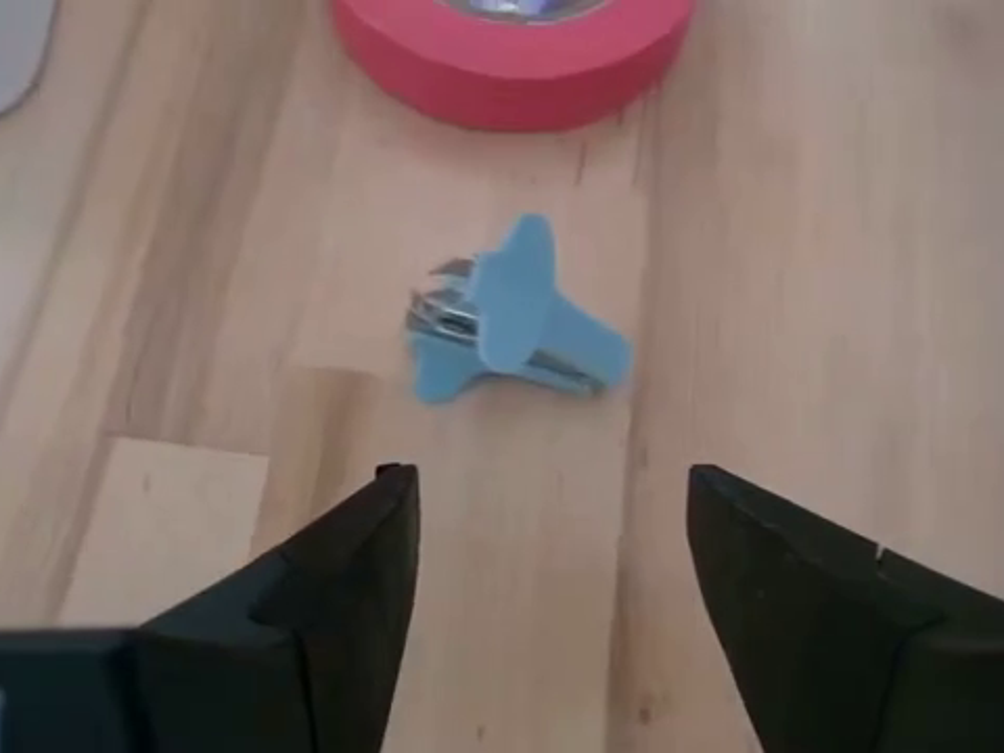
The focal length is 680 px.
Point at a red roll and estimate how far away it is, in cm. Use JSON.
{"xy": [498, 74], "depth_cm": 18.0}
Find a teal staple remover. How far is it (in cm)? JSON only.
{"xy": [494, 325], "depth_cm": 14.2}
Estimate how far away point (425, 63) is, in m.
0.18
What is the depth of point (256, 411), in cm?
18.0
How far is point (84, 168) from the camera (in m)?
0.20
